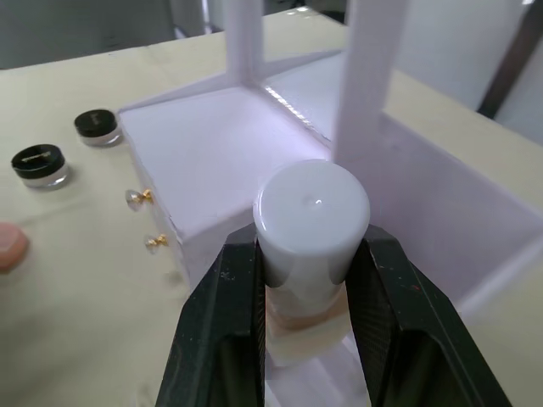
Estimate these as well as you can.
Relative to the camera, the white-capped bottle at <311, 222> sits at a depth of three inches.
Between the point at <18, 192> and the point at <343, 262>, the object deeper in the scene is the point at <18, 192>.
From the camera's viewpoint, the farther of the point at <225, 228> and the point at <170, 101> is the point at <170, 101>.
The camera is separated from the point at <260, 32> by twelve inches.
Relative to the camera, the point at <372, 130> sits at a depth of eight inches.
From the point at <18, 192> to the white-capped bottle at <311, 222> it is seventeen inches.
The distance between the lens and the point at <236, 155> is ten inches.
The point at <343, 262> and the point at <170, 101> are ten inches apart.
